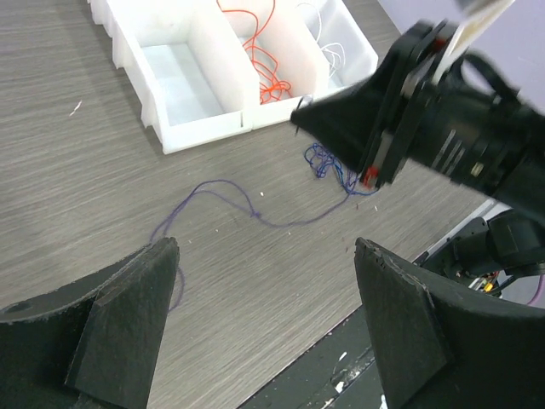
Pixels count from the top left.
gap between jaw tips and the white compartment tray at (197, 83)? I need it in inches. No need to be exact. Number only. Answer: 15
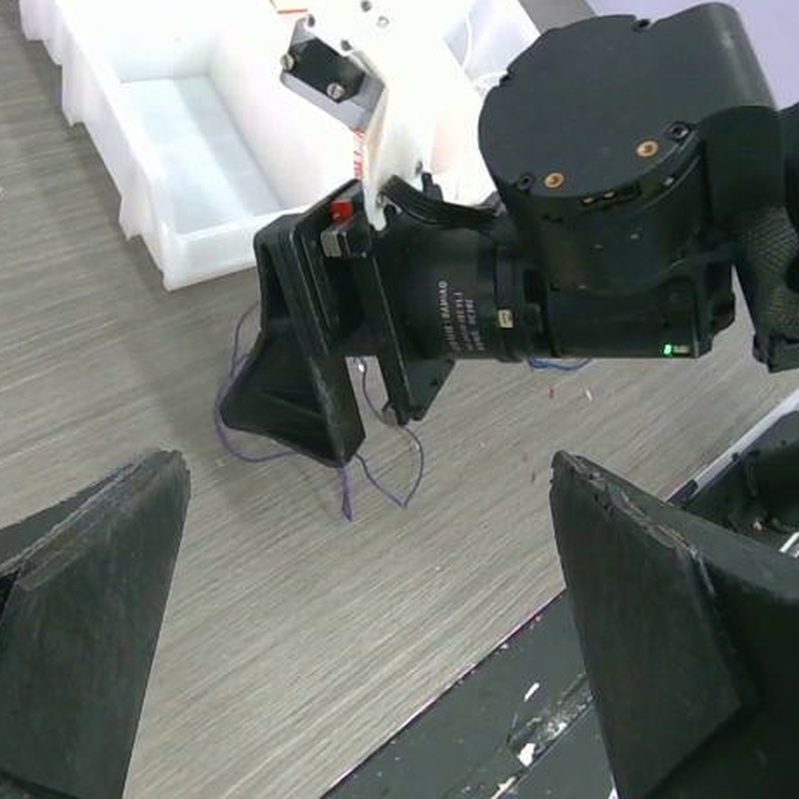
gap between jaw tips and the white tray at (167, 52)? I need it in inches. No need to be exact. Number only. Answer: 16
